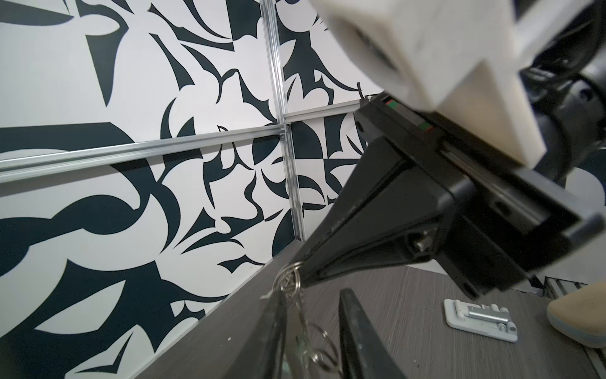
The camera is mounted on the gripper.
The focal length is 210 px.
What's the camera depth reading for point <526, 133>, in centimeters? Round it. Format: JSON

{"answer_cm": 6}

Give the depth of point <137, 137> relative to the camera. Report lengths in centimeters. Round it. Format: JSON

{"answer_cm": 44}

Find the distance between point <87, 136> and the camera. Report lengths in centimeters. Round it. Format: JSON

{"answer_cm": 38}

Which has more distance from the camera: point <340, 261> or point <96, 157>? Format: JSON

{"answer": "point <96, 157>"}

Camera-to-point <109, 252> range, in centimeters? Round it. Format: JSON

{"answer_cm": 42}

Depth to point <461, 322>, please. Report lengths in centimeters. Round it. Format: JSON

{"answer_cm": 42}

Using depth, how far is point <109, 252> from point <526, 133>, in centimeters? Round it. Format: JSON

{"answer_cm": 60}

